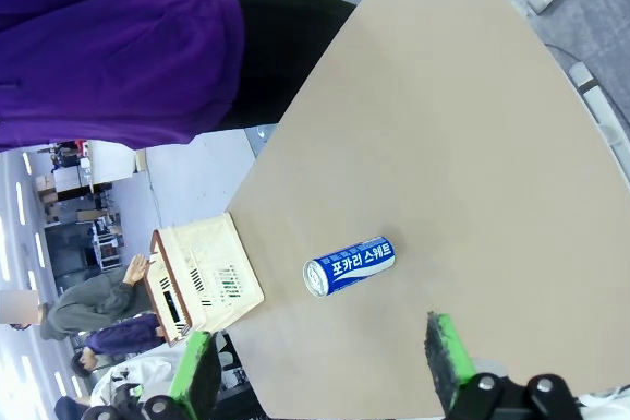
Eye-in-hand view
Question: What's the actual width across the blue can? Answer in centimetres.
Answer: 4.9

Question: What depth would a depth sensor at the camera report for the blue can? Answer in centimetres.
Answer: 50.8

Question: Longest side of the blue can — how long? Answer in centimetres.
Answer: 13.8

